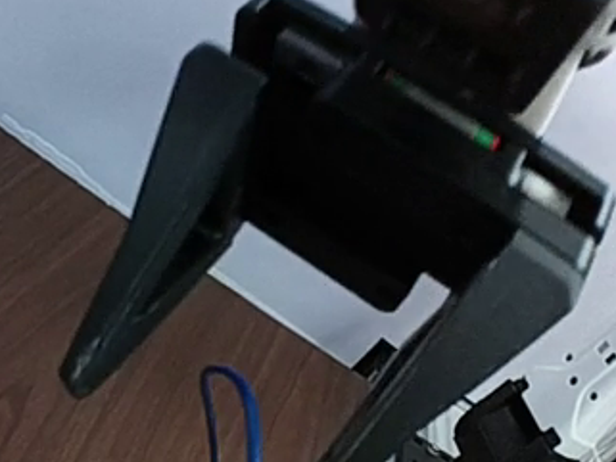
Report the depth value at pixel <25, 438>. (in cm) 34 cm.
Report the depth value at pixel <603, 129>. (in cm) 56 cm.
Report the depth value at pixel <169, 397>. (in cm) 45 cm.
Report the depth value at pixel <403, 395>. (in cm) 12 cm.
Report the depth value at pixel <338, 131>. (in cm) 14 cm.
Report the depth value at pixel <288, 317>. (in cm) 67 cm.
Depth estimate for pixel <288, 234>, please. (in cm) 18 cm.
